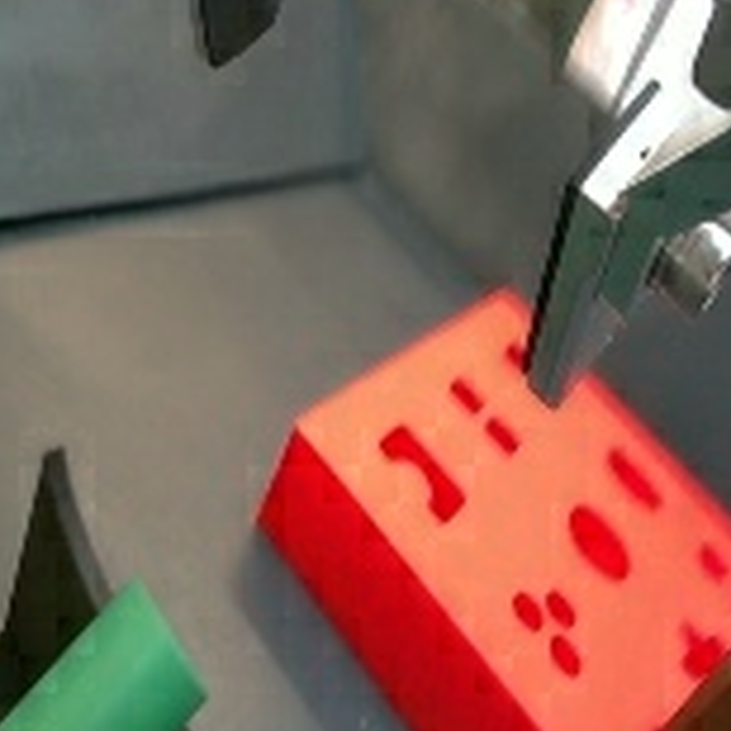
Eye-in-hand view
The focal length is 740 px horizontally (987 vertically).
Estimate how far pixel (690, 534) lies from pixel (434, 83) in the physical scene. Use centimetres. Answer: 33.1 cm.
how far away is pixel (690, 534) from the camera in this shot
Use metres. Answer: 0.430 m.
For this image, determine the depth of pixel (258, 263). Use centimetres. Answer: 48.1 cm.
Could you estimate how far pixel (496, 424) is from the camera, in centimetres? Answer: 40.7 cm.
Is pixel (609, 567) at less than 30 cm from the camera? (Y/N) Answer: N.
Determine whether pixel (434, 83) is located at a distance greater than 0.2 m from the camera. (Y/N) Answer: Y.
